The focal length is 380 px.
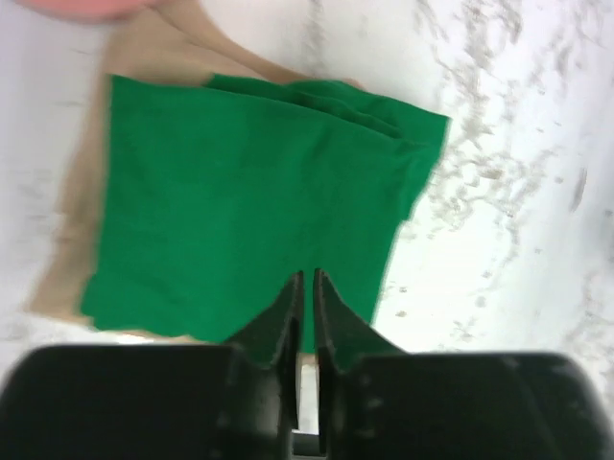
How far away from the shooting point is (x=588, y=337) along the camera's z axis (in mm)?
448

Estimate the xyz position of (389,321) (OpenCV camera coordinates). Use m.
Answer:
(0.077, 0.090, 0.375)

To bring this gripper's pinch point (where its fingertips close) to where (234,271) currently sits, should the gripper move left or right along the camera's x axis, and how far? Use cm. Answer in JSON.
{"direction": "left", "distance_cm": 5.3}

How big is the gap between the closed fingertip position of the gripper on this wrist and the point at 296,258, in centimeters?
12.4

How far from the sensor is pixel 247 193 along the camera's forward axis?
0.250 metres

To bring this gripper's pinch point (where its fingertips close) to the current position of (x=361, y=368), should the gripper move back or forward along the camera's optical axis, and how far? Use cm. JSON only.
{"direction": "back", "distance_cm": 11.6}

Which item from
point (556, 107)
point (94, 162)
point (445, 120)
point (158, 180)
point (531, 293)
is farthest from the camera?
point (531, 293)

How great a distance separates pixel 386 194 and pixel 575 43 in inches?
11.33

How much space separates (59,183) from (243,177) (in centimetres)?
15.0

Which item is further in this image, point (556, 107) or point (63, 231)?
point (556, 107)

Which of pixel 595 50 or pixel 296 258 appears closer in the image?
pixel 296 258

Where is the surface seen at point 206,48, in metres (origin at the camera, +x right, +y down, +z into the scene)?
(-0.081, -0.141, 0.287)

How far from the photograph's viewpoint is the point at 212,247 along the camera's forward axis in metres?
0.252

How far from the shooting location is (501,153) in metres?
0.376

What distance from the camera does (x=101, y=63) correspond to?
10.86 inches

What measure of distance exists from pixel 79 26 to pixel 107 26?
0.062 ft

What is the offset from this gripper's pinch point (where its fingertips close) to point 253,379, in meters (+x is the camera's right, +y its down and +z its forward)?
(-0.005, -0.003, -0.110)

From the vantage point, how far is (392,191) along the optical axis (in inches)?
10.77

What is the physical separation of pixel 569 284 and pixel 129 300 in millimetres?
454

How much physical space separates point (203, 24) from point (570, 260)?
1.454ft

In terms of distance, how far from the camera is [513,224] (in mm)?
394

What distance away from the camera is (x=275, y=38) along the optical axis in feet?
0.999

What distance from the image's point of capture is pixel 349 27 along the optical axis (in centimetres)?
31.8

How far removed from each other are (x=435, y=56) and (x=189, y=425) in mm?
378

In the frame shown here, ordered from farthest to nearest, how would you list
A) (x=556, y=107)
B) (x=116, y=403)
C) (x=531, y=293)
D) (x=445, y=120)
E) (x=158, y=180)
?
(x=531, y=293), (x=556, y=107), (x=445, y=120), (x=158, y=180), (x=116, y=403)

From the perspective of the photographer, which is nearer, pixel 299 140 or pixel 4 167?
pixel 299 140

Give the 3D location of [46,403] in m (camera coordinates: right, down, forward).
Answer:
(-0.022, 0.014, 0.031)
